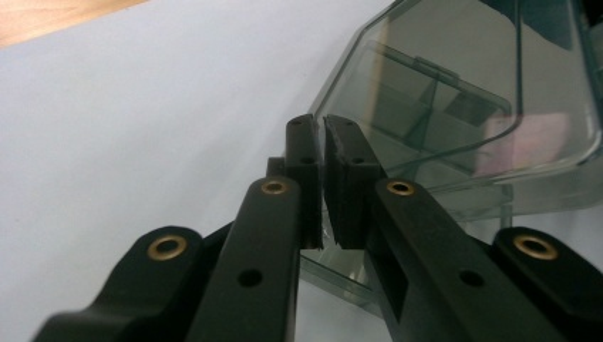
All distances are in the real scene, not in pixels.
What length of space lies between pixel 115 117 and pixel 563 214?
1.179 feet

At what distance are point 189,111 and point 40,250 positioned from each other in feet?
0.412

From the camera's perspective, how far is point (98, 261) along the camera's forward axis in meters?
0.170

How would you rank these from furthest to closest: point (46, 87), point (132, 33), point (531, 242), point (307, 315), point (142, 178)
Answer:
point (132, 33) → point (46, 87) → point (142, 178) → point (307, 315) → point (531, 242)

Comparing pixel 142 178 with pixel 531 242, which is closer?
pixel 531 242

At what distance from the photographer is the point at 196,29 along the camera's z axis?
288 millimetres

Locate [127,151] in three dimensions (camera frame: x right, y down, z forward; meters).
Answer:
(-0.118, -0.013, 0.208)

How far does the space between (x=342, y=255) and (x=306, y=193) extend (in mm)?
120

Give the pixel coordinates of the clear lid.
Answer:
(454,91)

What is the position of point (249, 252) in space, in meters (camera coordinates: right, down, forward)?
(-0.010, 0.016, 0.059)

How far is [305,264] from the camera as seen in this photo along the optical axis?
0.190 m

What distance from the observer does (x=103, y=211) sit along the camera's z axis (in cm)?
18.5

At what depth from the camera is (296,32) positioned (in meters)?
0.315

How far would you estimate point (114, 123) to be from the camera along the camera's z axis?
8.57 inches

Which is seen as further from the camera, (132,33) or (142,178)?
(132,33)

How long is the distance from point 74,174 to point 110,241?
0.053m

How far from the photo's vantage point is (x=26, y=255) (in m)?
0.165

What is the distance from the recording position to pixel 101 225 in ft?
0.591
